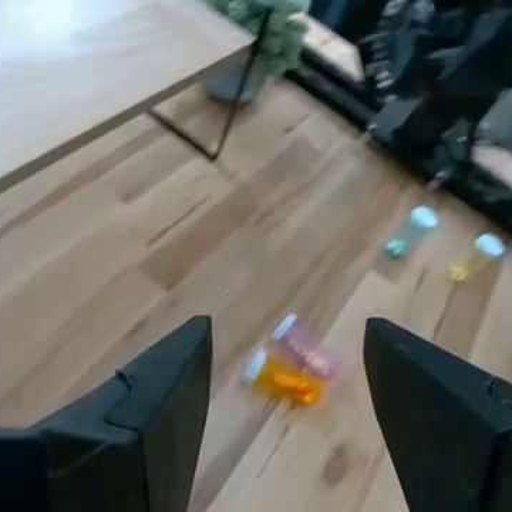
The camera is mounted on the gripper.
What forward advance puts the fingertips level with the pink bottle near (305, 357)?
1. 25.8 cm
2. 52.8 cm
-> 1
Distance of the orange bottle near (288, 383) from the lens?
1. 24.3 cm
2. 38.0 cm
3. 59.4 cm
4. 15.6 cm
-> 2
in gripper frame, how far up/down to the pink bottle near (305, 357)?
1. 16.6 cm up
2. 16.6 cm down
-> 2
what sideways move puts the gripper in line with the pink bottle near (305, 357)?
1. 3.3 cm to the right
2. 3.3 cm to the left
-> 1
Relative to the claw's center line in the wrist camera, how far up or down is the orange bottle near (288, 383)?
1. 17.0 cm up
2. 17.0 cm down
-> 2
